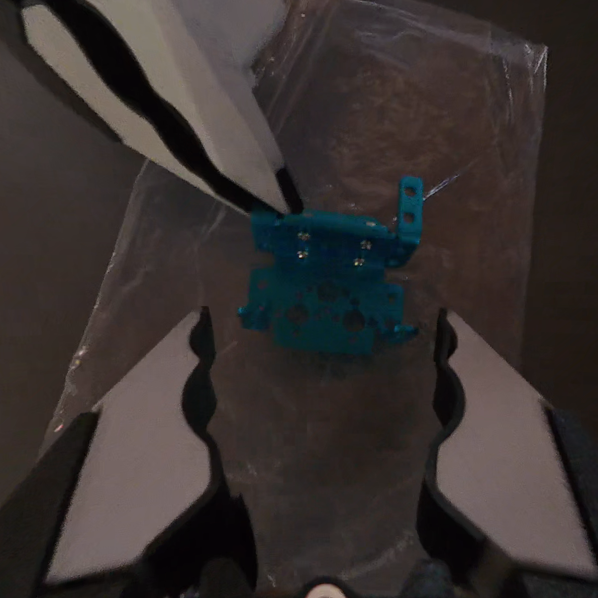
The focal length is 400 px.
The spot at [337, 203] sits 18 cm from the camera.
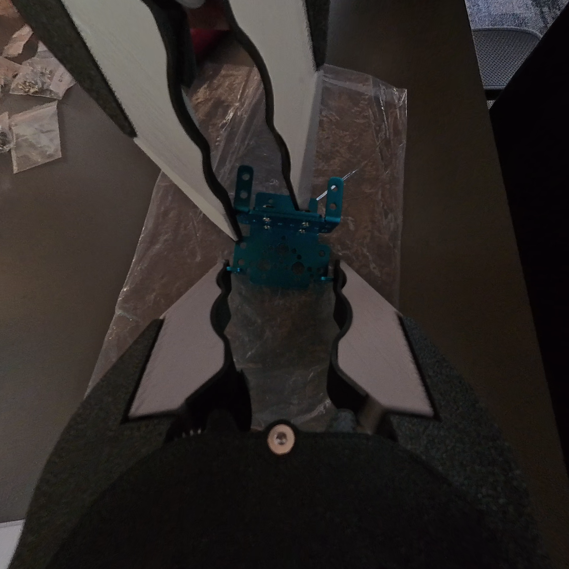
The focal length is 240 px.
The spot at [510, 120] sits 18 cm from the camera.
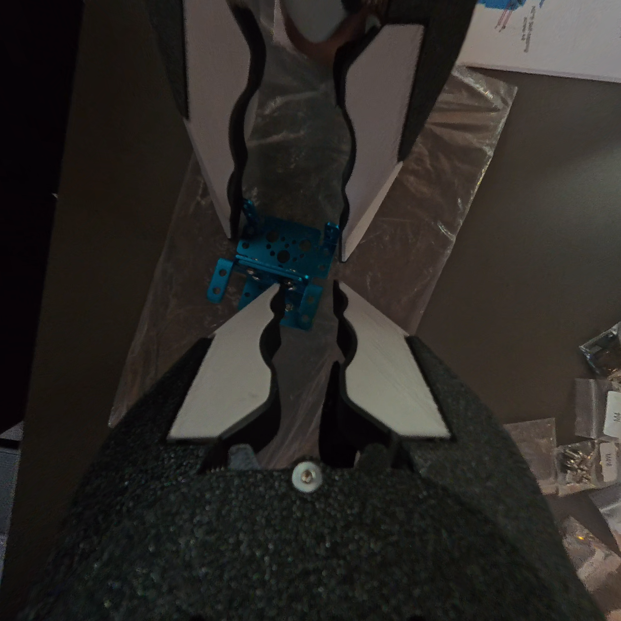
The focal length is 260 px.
The spot at [584, 398] sits 18 cm from the camera.
